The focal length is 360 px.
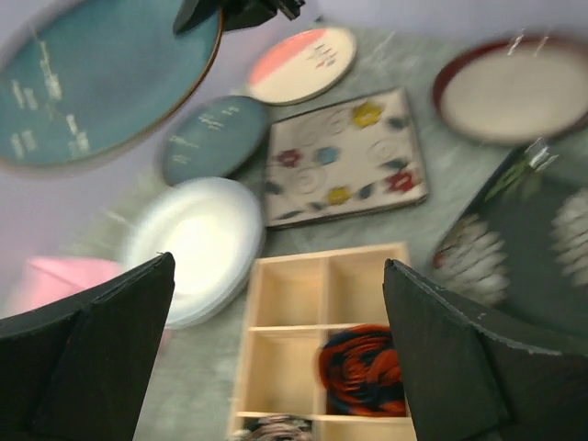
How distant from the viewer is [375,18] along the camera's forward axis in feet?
2.205

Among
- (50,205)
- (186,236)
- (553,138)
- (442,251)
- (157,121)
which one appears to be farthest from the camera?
(50,205)

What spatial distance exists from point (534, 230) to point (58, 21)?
1.627ft

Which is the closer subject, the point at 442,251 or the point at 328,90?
the point at 442,251

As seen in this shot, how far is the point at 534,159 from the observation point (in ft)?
1.218

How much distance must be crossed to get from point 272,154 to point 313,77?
18.7cm

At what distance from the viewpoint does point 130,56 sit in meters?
0.310

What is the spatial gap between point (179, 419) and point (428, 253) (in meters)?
0.326

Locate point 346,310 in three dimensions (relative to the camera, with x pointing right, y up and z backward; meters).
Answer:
(0.058, -0.094, -0.383)

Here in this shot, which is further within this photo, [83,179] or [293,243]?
[83,179]

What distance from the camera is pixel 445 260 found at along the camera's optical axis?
1.180ft

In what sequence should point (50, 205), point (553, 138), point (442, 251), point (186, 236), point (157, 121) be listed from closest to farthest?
point (157, 121), point (442, 251), point (553, 138), point (186, 236), point (50, 205)

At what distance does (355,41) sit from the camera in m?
0.662

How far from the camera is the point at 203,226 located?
19.85 inches

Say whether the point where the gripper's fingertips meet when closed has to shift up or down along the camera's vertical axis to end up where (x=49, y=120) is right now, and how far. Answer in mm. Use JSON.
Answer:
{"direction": "up", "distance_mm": 98}

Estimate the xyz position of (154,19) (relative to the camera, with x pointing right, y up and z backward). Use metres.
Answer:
(-0.122, 0.180, -0.315)

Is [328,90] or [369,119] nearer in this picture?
[369,119]

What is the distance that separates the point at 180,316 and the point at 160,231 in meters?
0.154

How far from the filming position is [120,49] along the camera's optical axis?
0.316 metres

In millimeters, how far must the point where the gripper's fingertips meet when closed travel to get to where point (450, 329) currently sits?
78

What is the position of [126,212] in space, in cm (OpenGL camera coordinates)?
(-29.1, 1.8, -62.7)

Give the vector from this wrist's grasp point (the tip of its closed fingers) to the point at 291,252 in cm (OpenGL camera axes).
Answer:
(0.5, -1.9, -30.6)

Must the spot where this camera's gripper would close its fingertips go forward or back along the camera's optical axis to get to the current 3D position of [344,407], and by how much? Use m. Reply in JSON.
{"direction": "forward", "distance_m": 0.125}

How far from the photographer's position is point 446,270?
14.01 inches

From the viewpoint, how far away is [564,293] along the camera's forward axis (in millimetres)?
310

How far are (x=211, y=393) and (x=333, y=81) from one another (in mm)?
502

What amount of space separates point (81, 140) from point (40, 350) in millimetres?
236
